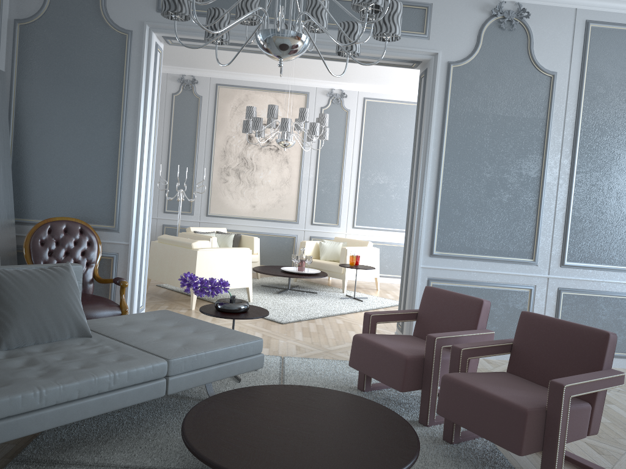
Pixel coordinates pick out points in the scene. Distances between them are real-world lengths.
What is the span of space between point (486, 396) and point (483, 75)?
8.50 ft

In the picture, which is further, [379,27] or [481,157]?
[481,157]

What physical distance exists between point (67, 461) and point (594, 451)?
92.5 inches

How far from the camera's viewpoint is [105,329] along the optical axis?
266 cm

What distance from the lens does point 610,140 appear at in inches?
160

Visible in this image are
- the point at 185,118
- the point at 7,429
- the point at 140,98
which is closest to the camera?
the point at 7,429

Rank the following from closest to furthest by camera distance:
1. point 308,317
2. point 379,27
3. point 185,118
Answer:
point 379,27 < point 308,317 < point 185,118

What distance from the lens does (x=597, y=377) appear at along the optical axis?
220 cm

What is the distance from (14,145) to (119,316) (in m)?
1.77

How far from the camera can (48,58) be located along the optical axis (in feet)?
12.6

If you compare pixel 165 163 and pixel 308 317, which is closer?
pixel 308 317

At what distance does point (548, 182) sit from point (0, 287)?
3.60m

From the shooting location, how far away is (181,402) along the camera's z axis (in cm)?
274

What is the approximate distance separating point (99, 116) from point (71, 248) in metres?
0.97

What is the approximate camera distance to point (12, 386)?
183cm

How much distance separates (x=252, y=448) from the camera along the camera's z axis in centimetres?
182

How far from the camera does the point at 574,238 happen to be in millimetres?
4086

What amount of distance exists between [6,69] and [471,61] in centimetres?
334

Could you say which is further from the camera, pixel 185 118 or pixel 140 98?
pixel 185 118

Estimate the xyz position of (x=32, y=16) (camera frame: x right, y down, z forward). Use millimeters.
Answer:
(-1969, -1465, 3809)

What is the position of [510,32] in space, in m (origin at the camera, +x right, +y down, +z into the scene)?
(1.45, -1.42, 3.99)

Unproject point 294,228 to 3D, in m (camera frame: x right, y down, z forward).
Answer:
(-0.26, 0.05, 7.63)

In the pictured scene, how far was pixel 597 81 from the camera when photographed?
13.2 ft
